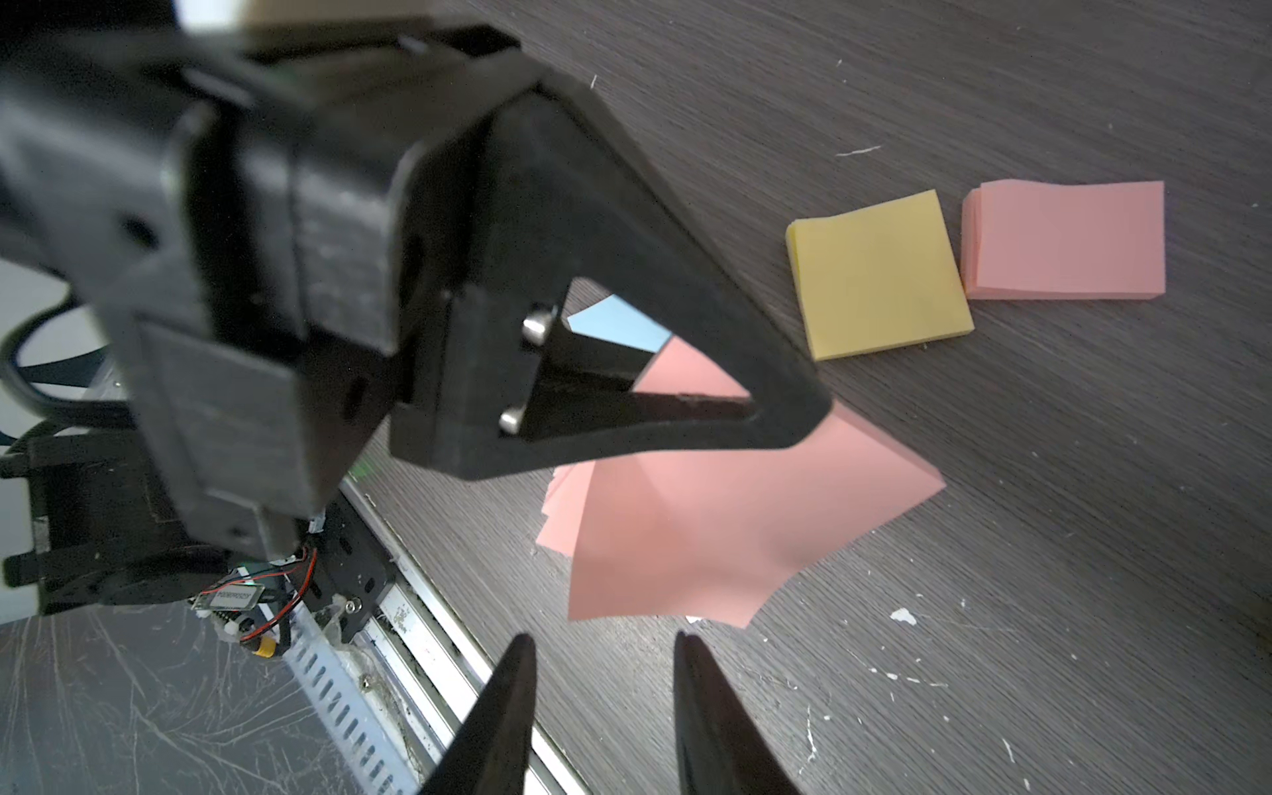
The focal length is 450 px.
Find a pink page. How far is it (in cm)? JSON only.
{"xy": [1053, 241], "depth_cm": 21.2}
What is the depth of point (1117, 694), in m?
0.197
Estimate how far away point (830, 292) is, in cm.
24.2
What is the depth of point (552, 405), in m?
0.098
